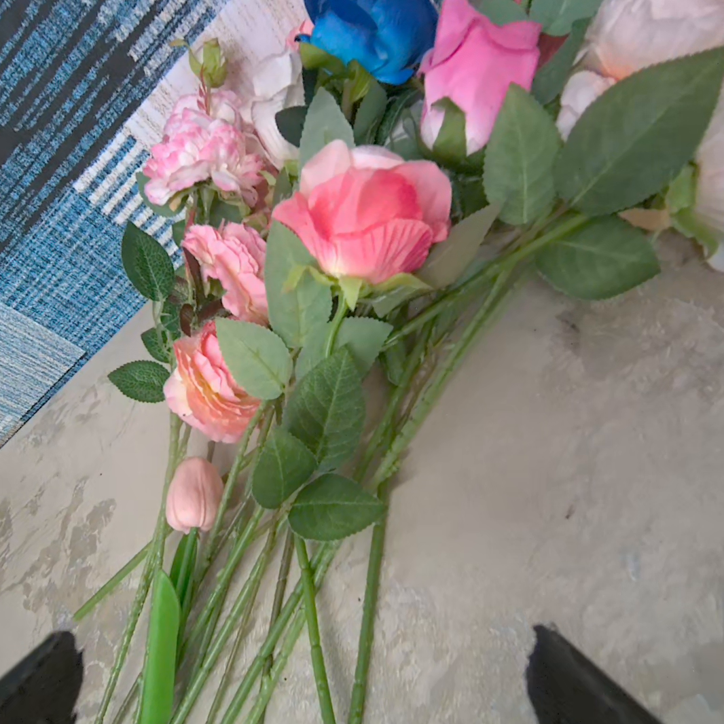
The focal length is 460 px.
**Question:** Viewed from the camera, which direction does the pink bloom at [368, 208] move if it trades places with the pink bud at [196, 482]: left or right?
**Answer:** Left

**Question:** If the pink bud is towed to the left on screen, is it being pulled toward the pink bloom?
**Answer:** No

